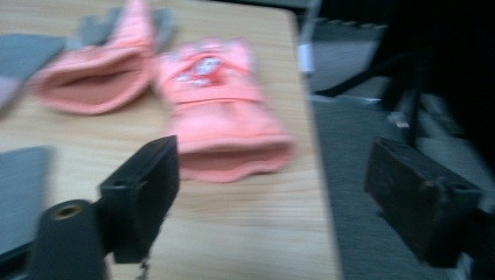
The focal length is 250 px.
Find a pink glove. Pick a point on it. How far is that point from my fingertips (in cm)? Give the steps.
Where the fingertips would meet: pixel (267, 154), depth ≈ 11.2 cm
Pink glove: pixel (225, 110), depth ≈ 18.8 cm
Ahead = object depth − fingertip depth = 18.8 − 11.2 = 7.6 cm
Right of the fingertips ≈ -2.4 cm
Down from the fingertips ≈ -2.8 cm
Straight-line distance = √(ahead² + right² + down²) = √(7.6² + (-2.4)² + (-2.8)²) = 8.4 cm
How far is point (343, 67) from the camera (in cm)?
158.9
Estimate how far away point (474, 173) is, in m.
1.050
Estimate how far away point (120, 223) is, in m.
0.064
